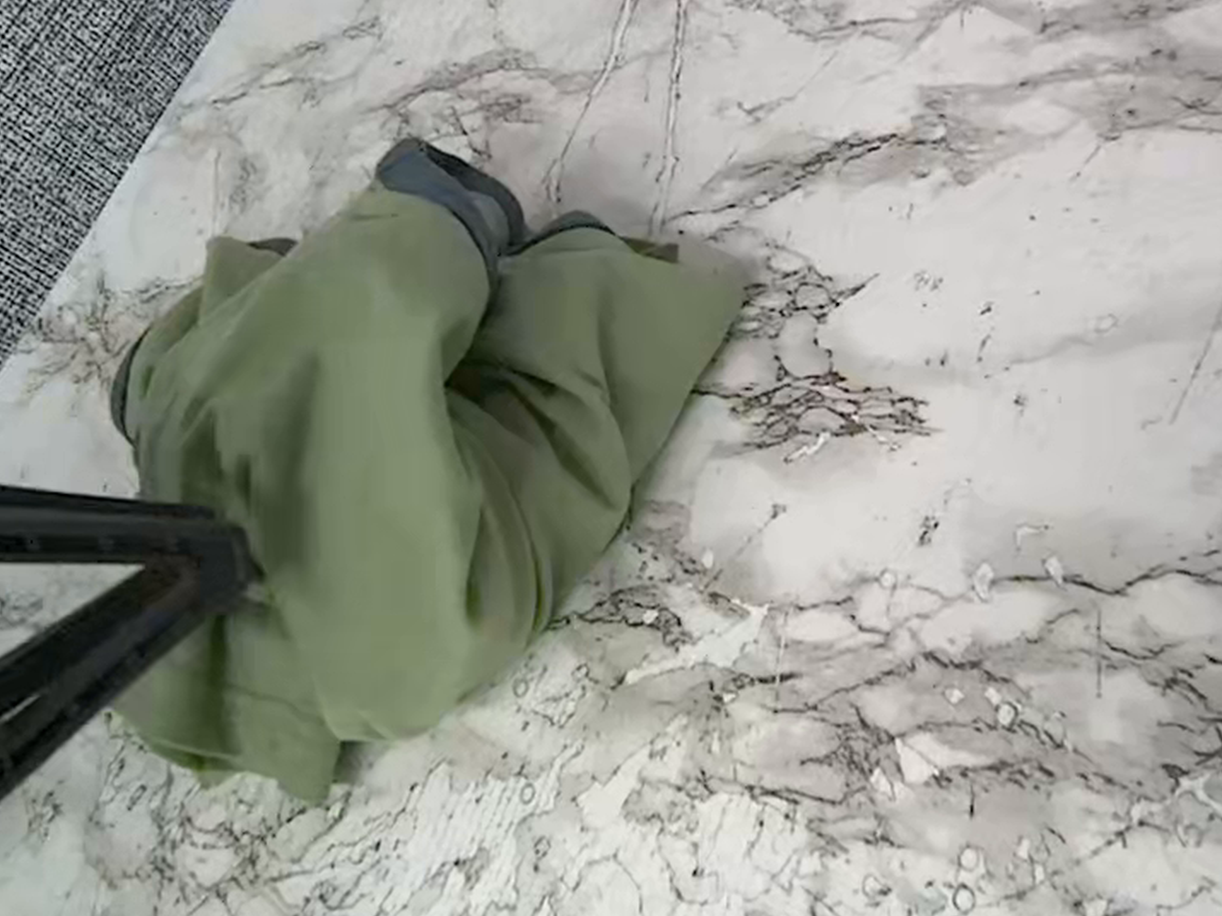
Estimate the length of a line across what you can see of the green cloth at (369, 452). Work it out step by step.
Actual size ≈ 17.7 cm
Edge pixels: (201, 766), (479, 250)
Apparent size = √((479 − 201)² + (766 − 250)²) = 586 px
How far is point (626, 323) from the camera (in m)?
0.360
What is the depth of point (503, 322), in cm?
35.1
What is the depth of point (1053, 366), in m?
0.317
